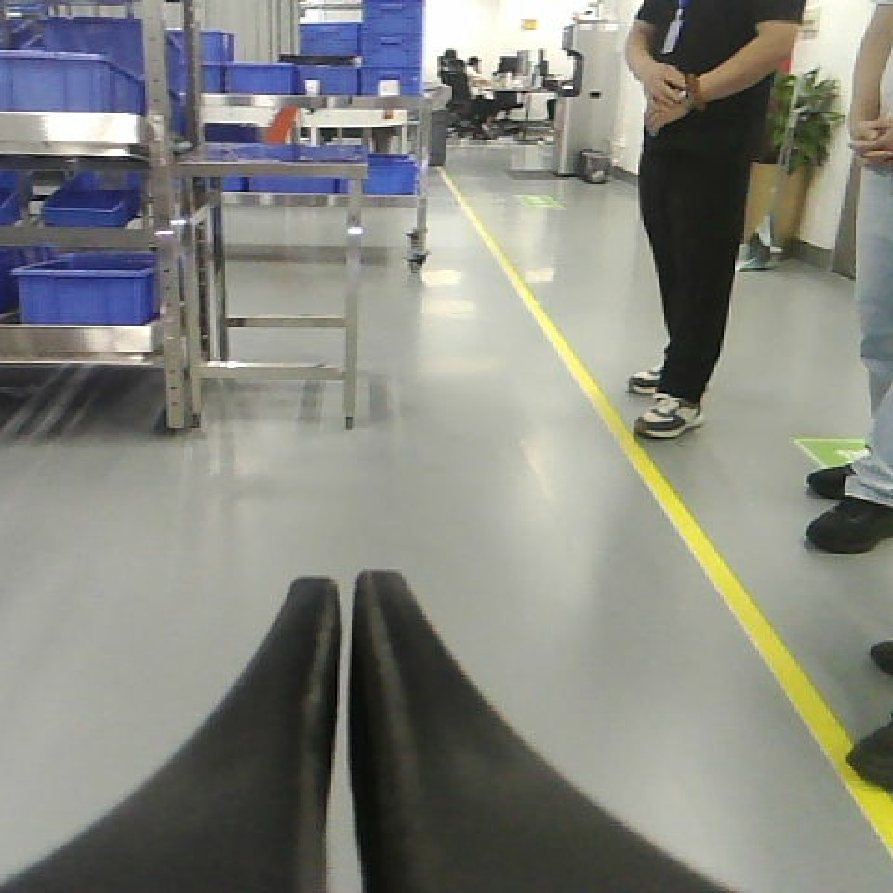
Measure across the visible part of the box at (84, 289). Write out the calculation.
True span ≈ 34.6 cm
Endpoints: (19, 289), (155, 289)
Apparent span = 155 - 19 = 136 px
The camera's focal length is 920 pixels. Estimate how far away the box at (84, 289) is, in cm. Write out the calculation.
Depth = focal length * true span / apparent span = 920 * 34.6 / 136 = 234.1 cm
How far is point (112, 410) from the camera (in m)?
2.84
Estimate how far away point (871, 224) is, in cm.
210.9
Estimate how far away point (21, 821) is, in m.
1.30
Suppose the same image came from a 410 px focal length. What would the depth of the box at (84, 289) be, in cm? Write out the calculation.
Depth = focal length * true span / apparent span = 410 * 34.6 / 136 = 104.3 cm
